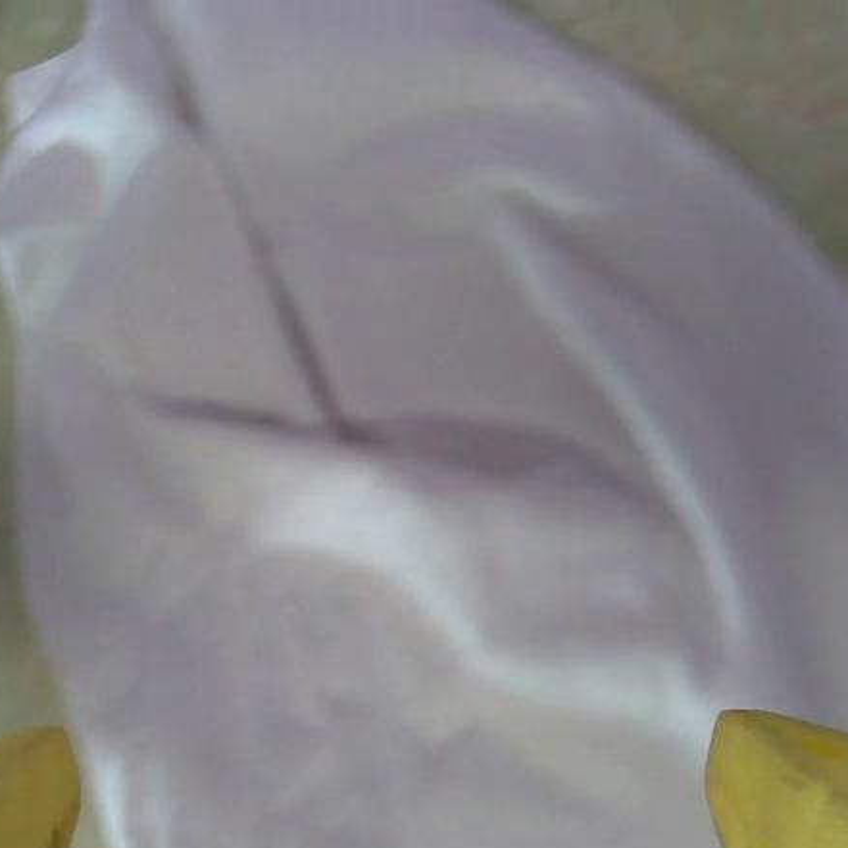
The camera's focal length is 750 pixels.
On which side, left or right, of the fingers is the white cloth at (472, 452)? Reply in plain English.

Right for the white cloth at (472, 452).

how far ahead of the gripper tips is the white cloth at (472, 452) along its axis
(in centimetres) Reply in plain English.

15.5 centimeters along the approach axis.

